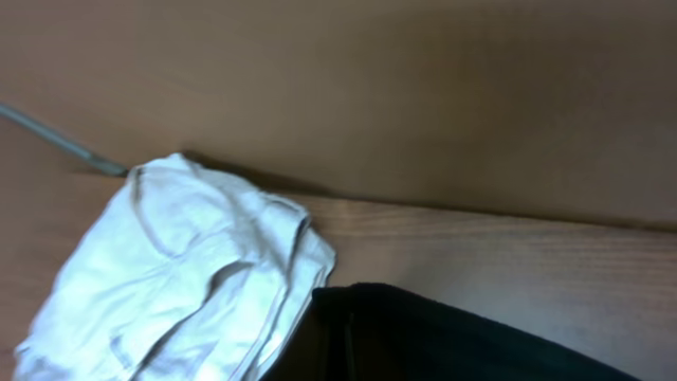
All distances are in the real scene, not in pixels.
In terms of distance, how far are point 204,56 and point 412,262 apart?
10.82 inches

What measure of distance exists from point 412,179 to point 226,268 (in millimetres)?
194

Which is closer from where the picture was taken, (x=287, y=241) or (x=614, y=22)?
(x=614, y=22)

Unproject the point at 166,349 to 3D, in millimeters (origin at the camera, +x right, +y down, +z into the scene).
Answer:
(-158, 144, 310)

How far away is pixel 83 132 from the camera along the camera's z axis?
0.441 metres

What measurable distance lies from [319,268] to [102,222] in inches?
9.49

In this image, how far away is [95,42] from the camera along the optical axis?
24.6 cm

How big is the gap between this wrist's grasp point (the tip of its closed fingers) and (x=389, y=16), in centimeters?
14.2

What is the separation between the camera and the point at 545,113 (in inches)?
8.12

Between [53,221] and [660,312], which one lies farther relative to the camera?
[53,221]

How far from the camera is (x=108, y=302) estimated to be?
0.333 meters

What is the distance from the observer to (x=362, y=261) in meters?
0.382

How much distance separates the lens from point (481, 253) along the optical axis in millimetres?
356

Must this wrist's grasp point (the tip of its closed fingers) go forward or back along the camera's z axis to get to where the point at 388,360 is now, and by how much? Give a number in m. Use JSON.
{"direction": "back", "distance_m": 0.034}

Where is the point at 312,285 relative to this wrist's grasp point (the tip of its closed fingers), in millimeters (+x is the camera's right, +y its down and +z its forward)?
(-26, 60, 247)

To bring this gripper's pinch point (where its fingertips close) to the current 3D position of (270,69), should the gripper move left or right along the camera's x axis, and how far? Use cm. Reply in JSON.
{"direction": "left", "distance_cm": 4.5}

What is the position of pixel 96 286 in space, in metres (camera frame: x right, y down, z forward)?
(-0.248, 0.097, 0.348)

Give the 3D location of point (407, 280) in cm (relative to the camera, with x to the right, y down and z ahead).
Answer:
(7.1, 9.4, 36.0)

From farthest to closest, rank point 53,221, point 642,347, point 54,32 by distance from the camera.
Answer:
point 53,221 > point 642,347 > point 54,32

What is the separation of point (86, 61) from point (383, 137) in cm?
24.7

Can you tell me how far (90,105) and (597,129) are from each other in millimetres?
446

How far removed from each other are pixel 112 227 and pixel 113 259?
3.4 cm

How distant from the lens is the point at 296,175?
395 mm

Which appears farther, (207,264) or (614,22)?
(207,264)

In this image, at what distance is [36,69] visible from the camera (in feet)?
1.008

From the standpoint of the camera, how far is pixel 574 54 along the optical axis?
16.3 cm

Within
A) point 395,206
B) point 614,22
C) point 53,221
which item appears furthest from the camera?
point 53,221
